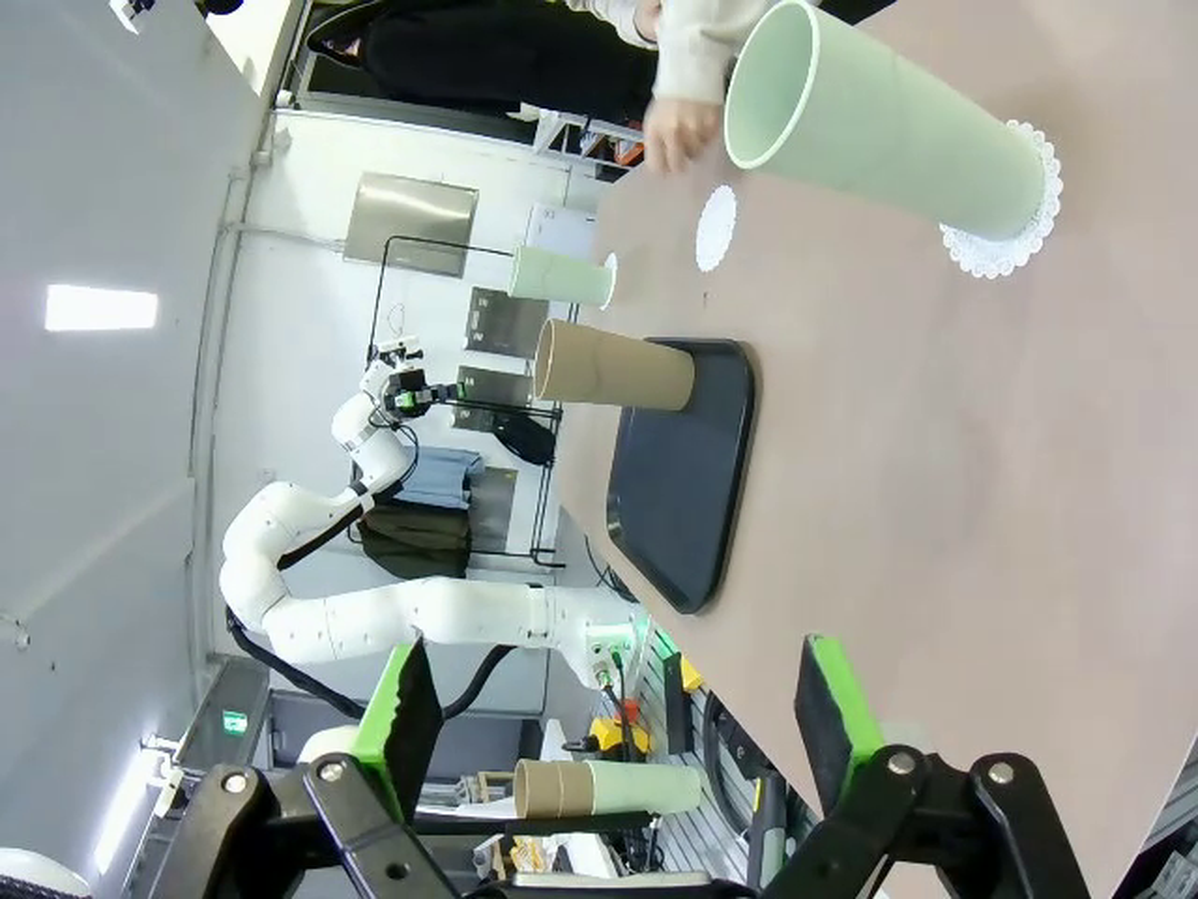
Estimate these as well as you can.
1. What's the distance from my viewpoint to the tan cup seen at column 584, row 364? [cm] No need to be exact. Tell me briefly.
About 66 cm.
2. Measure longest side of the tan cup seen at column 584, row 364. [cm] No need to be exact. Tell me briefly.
17 cm or so.
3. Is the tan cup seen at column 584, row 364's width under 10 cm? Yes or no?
yes
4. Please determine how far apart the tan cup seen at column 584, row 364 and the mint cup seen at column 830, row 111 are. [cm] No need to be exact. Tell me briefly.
Just about 44 cm.
